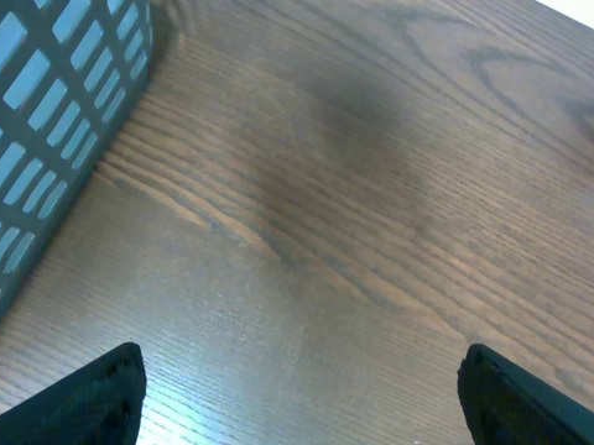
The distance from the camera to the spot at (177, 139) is 13 inches.
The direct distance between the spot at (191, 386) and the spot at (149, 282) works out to 3 inches.
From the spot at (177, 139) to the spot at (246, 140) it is 2 inches.
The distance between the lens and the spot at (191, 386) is 11 inches.
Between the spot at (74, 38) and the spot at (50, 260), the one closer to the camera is the spot at (74, 38).
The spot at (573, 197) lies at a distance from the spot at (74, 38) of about 16 inches.
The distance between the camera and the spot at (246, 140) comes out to 13 inches.
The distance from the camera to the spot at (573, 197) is 14 inches.
